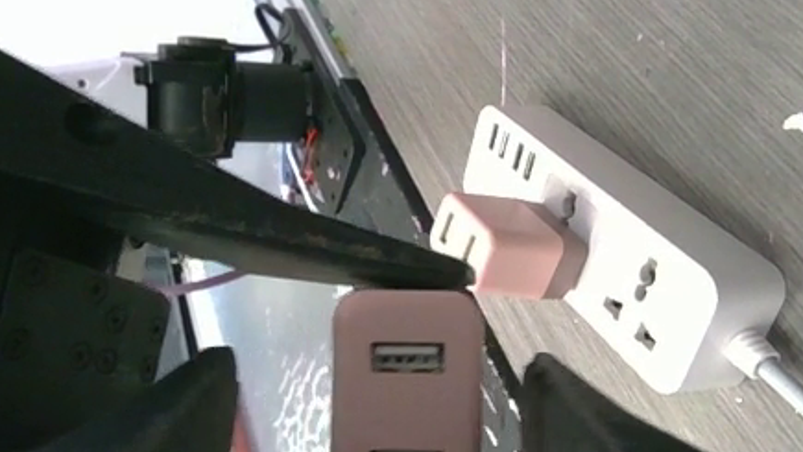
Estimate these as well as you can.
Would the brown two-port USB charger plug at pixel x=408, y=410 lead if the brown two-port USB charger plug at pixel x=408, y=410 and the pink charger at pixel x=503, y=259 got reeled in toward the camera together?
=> Yes
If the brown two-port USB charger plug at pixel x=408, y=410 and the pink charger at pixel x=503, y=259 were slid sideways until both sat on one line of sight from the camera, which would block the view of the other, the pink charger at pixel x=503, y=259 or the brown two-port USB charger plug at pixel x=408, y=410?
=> The brown two-port USB charger plug
